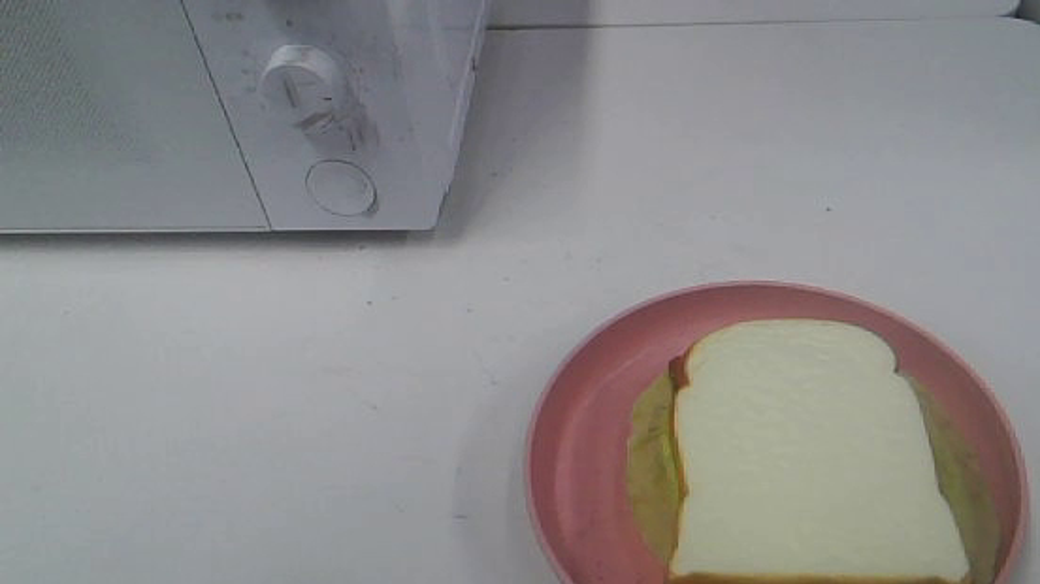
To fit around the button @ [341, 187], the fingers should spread 0.035 metres.
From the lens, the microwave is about 0.472 metres away.
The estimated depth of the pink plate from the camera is 0.415 metres.
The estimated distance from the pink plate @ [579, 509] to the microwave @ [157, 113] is 0.291 metres.
